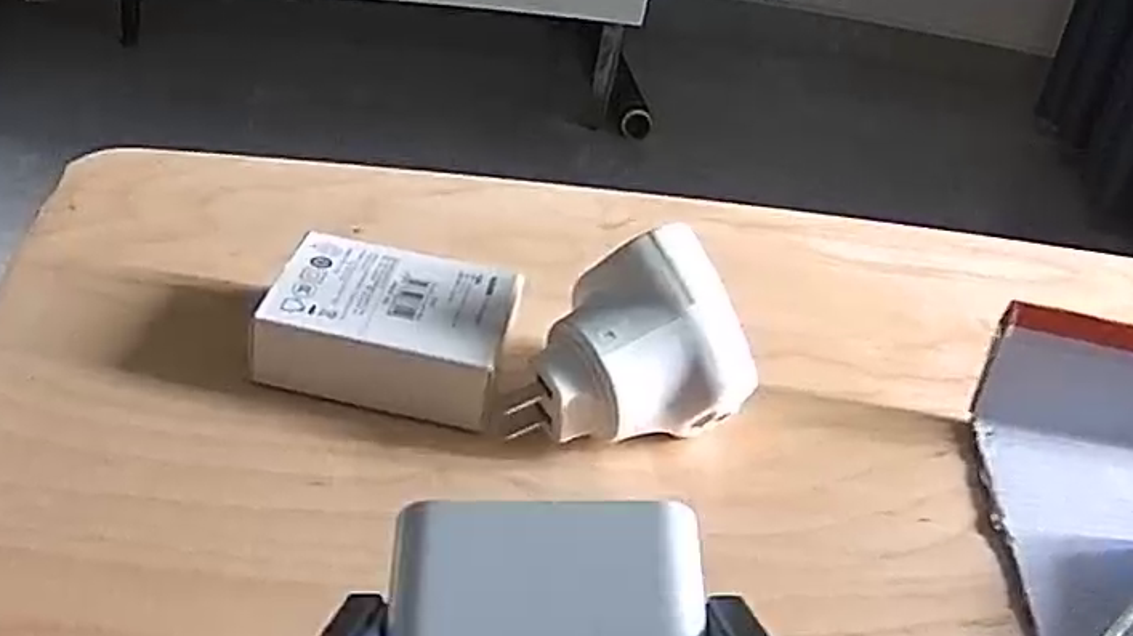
**Point to the rounded white plug.**
(659,337)

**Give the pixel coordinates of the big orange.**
I don't see the big orange anywhere in the frame.

